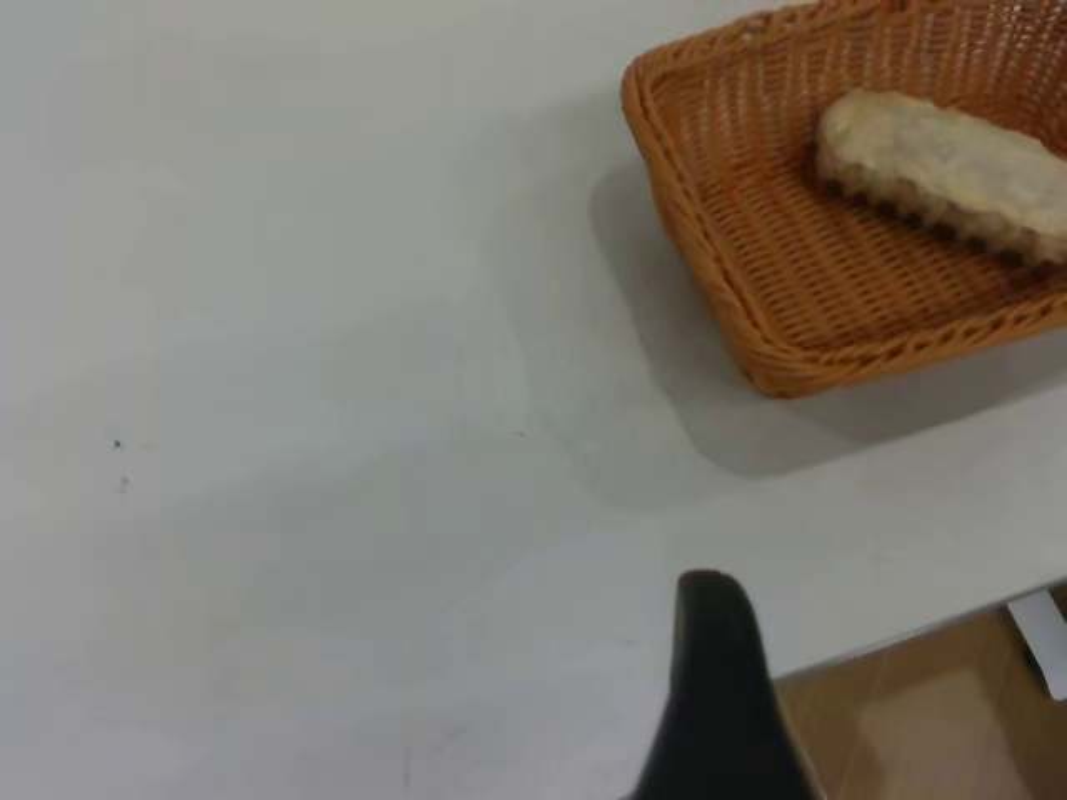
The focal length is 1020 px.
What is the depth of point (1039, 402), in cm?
52.7
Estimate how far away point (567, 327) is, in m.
0.535
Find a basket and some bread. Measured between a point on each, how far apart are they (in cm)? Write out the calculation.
Basket: pixel (784, 282), depth ≈ 53.5 cm
Bread: pixel (941, 175), depth ≈ 51.6 cm
Difference across the image ≈ 8.9 cm
Depth difference = 53.5 - 51.6 = 1.9 cm
Straight-line distance = √(difference across the image² + depth difference²) = √(8.9² + 1.9²) = 9.1 cm
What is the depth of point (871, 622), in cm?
47.0
